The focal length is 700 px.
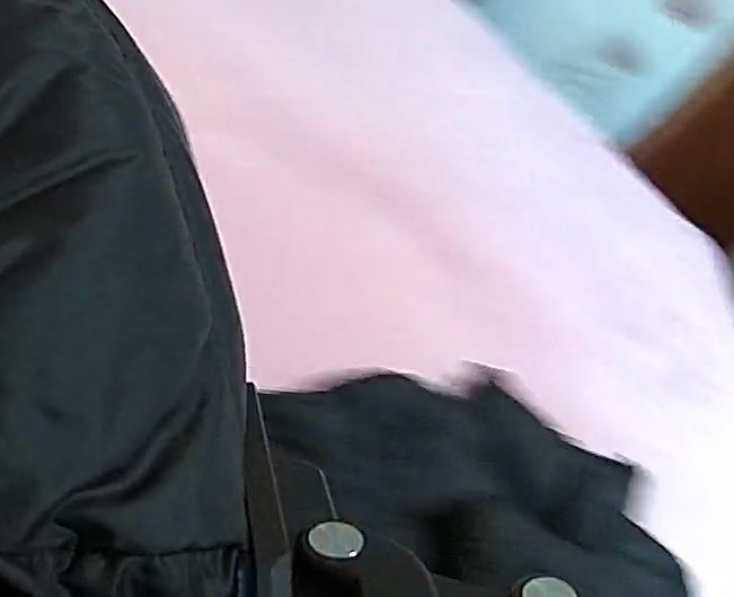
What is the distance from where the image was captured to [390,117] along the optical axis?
75.8 cm

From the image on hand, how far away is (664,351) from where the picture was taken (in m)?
0.981

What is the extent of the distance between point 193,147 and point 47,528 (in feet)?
1.539

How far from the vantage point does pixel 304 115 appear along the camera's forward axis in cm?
63.7

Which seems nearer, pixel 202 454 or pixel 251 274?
pixel 202 454

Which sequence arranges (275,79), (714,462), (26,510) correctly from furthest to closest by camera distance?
1. (714,462)
2. (275,79)
3. (26,510)

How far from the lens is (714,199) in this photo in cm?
278.9

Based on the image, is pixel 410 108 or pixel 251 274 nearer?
pixel 251 274

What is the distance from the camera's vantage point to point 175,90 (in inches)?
20.60

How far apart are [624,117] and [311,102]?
1.653m

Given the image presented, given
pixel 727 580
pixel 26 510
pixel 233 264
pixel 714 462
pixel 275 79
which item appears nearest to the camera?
pixel 26 510

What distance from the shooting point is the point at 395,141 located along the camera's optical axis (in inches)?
28.94

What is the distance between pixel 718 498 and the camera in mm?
853

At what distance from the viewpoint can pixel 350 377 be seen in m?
0.476

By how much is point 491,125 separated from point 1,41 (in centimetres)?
94.8

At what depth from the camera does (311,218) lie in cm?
55.1

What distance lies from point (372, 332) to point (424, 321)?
7.2cm

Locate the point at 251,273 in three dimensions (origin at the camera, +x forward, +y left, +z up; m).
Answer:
(0.469, 0.078, 0.017)

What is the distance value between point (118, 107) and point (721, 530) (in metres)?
0.952

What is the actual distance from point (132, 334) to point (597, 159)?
4.359 feet

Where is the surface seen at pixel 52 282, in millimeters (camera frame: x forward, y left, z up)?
(72, 35, 1)

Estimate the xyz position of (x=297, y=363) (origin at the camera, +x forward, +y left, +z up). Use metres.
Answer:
(0.452, 0.045, -0.043)

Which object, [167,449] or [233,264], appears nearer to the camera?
[167,449]
